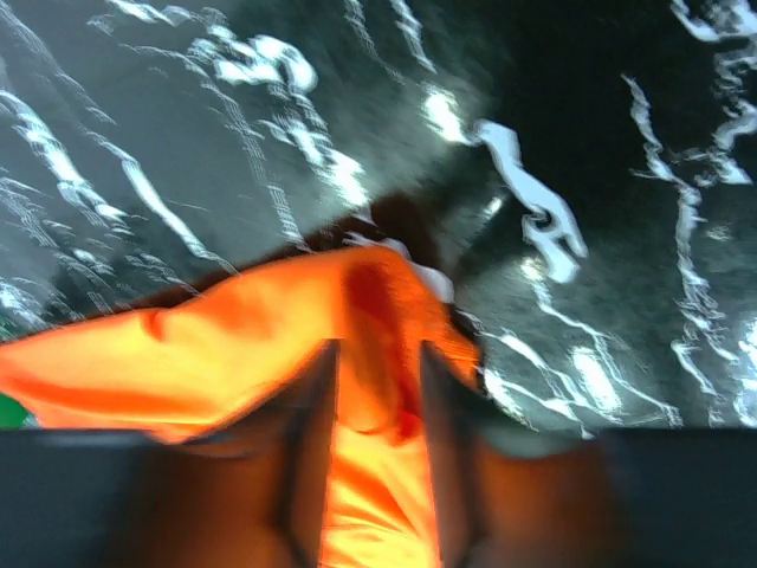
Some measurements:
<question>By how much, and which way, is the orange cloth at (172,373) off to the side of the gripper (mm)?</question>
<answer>Left by 115 mm.</answer>
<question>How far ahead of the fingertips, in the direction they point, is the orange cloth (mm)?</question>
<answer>~49 mm.</answer>
